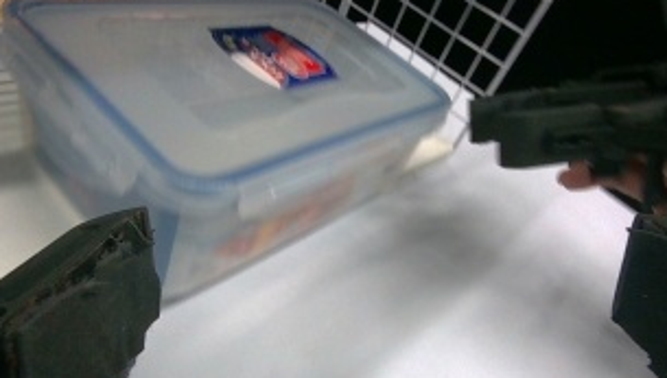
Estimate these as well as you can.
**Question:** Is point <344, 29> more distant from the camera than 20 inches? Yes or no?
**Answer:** No.

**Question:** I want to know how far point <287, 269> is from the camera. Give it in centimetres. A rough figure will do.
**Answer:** 25 centimetres.

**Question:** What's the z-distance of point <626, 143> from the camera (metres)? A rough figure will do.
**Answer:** 0.19 metres.

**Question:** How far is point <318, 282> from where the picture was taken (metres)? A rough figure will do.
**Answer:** 0.25 metres.

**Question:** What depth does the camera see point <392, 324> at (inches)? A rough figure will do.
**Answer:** 10 inches.

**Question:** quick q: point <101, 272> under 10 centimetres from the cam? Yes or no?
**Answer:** Yes.

